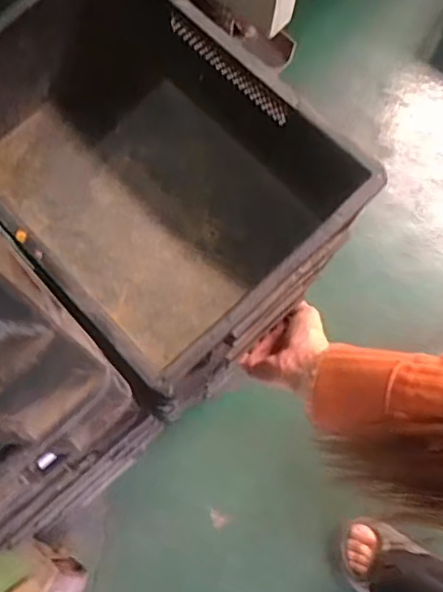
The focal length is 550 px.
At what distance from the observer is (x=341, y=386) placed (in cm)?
43.4

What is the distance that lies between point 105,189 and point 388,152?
0.710m

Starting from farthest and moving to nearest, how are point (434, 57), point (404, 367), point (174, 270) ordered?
point (434, 57)
point (174, 270)
point (404, 367)

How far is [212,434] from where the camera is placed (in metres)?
1.017

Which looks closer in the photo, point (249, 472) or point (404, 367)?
point (404, 367)

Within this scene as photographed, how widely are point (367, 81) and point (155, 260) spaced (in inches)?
30.65

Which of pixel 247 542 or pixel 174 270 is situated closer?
pixel 174 270

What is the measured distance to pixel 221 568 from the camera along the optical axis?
916 millimetres

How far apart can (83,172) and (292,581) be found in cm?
74.6

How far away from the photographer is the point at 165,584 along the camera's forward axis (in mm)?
887

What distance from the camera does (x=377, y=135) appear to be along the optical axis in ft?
3.593

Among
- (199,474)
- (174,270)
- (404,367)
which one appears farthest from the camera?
(199,474)

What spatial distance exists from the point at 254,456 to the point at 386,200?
0.539m

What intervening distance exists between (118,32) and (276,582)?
2.810ft

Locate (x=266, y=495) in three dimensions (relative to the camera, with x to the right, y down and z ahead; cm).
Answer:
(7.9, 35.8, 98.4)

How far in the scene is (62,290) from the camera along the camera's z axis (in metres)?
0.402

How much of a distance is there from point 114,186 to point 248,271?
16.4 centimetres

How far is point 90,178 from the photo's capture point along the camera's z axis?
560 millimetres

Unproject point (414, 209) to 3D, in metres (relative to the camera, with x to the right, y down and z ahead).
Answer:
(0.360, -0.163, 1.083)

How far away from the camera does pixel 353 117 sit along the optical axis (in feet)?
3.559

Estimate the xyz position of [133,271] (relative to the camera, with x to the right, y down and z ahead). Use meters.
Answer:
(-0.087, -0.024, 0.532)

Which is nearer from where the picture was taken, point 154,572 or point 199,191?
point 199,191

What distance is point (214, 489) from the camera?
38.47 inches
